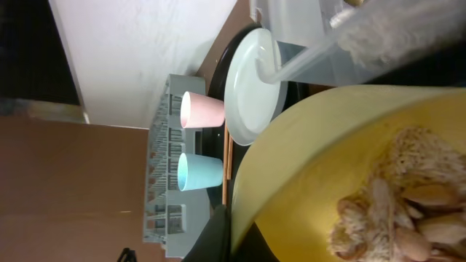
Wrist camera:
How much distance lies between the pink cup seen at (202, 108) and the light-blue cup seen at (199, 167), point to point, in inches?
4.6 in
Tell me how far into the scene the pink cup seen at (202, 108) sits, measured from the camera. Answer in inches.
18.8 in
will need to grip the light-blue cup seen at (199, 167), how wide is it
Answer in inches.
2.5 in
